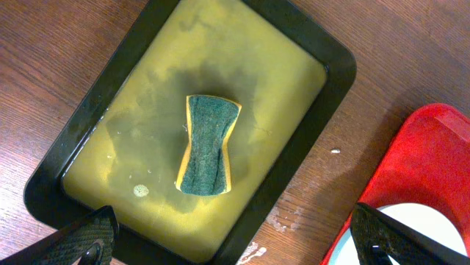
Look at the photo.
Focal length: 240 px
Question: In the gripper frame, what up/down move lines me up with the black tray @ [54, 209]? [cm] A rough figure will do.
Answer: Down by 8 centimetres

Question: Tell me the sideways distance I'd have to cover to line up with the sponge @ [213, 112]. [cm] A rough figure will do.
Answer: Left by 2 centimetres

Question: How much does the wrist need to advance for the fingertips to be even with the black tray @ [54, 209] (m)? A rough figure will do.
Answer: 0.08 metres

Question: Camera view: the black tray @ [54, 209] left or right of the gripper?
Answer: Left

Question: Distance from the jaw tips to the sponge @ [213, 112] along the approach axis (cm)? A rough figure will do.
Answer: 13 centimetres

